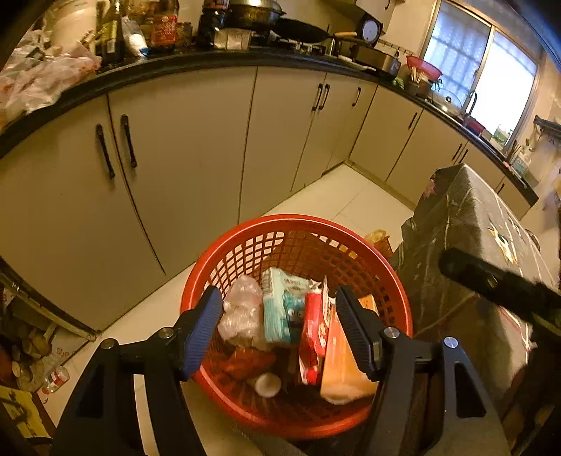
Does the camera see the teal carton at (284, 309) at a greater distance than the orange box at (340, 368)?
Yes.
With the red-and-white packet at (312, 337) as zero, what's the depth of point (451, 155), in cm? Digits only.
88.3
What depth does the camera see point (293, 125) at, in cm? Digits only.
78.4
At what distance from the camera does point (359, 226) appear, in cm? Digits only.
124.0
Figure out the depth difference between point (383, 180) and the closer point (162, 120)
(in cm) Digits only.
114.9
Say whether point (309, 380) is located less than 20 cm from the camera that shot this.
Yes.
